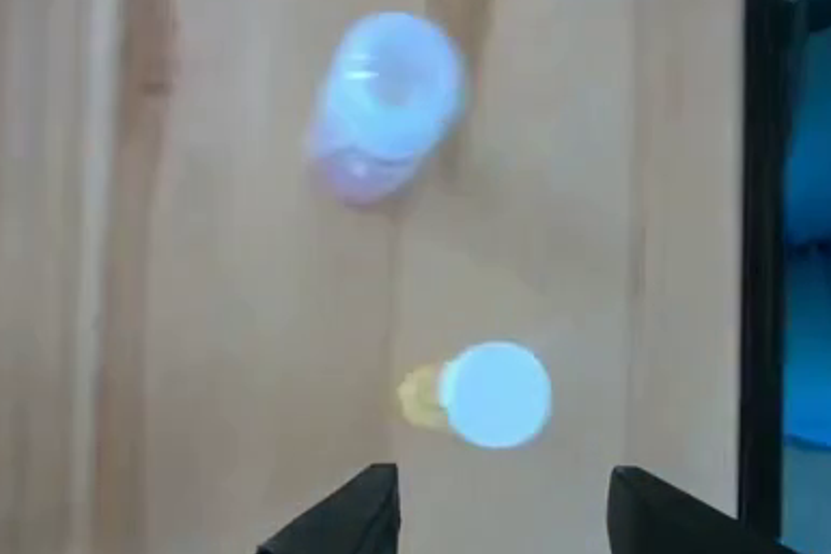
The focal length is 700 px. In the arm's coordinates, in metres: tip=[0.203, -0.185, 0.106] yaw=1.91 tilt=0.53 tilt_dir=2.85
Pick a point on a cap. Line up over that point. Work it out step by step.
Cap: at (494, 382)
Spot straight below the gripper: (359, 463)
Gap right in the image ≈ 0.017 m
Gap up in the image ≈ 0.023 m
Image right, in the arm's axes = (cos(yaw), sin(yaw)) = (cos(1.91), sin(1.91)) = (-0.333, 0.943)
Image up, in the arm's axes = (-sin(yaw), cos(yaw)) = (-0.943, -0.333)
Move = gap right × image right + gap up × image up = 0.017 × (-0.333, 0.943) + 0.023 × (-0.943, -0.333) = (-0.027, 0.008) m
Target = tip + move = (0.203, -0.185) + (-0.027, 0.008) = (0.176, -0.177) m
Length of the move = √((-0.027)² + 0.008²) = 0.028 m
Lined up to begin with (within 0.02 m)? 0.028 ≥ 0.02, so no
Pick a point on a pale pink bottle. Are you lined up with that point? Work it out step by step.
Pale pink bottle: at (392, 95)
Spot straight below the gripper: (359, 463)
Gap right in the image ≈ -0.005 m, after correcting for the viewing angle (in raw pixels, the point is right of the landing spot)
Gap up in the image ≈ 0.095 m
Image right, in the arm's axes = (cos(yaw), sin(yaw)) = (cos(1.91), sin(1.91)) = (-0.333, 0.943)
Image up, in the arm's axes = (-sin(yaw), cos(yaw)) = (-0.943, -0.333)
Move = gap right × image right + gap up × image up = -0.005 × (-0.333, 0.943) + 0.095 × (-0.943, -0.333) = (-0.088, -0.036) m
Target = tip + move = (0.203, -0.185) + (-0.088, -0.036) = (0.115, -0.221) m
Length of the move = √((-0.088)² + (-0.036)²) = 0.095 m
Lined up (within 0.02 m)? 0.095 ≥ 0.02, so no
